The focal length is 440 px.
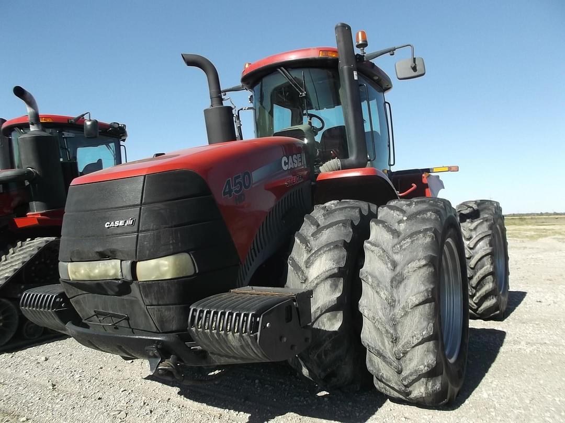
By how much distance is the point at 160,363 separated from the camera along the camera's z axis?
90.8 inches

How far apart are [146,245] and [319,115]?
212 centimetres

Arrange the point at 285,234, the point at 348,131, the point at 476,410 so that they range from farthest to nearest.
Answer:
the point at 348,131 → the point at 285,234 → the point at 476,410

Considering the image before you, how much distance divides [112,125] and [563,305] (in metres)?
6.37

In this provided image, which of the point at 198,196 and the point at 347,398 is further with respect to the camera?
the point at 347,398

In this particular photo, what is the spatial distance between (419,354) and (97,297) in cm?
172

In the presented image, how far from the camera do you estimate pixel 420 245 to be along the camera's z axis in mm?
2379

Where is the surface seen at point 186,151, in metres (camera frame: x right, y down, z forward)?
(-0.61, -0.38, 2.79)

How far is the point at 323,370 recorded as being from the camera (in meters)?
2.45

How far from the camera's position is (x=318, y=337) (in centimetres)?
238

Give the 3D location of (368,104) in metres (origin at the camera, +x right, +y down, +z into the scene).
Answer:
(0.83, -1.04, 4.25)

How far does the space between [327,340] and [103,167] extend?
5134 mm

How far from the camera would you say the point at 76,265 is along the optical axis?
2.36m

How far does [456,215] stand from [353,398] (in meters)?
1.40

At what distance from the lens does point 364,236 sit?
8.80ft

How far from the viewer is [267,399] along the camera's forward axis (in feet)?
9.05

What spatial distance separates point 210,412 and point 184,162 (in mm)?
1511

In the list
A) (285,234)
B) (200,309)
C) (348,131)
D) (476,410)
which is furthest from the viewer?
(348,131)

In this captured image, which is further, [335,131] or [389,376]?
[335,131]

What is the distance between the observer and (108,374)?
11.3 feet

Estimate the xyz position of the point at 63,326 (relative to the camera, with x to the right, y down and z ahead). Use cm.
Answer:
(-131, 69, 263)

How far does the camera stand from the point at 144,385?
10.3ft

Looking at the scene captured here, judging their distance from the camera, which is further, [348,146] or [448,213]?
[348,146]
